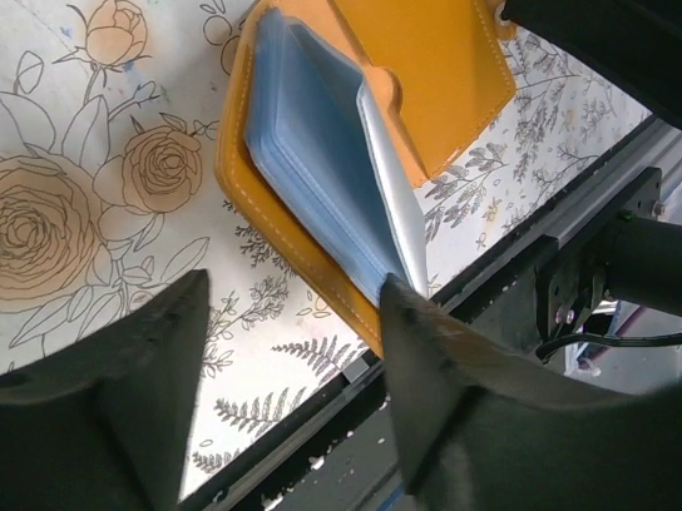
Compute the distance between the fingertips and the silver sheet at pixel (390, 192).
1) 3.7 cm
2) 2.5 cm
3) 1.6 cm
1
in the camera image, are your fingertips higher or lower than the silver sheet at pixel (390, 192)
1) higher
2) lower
2
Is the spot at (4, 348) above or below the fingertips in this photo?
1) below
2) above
1
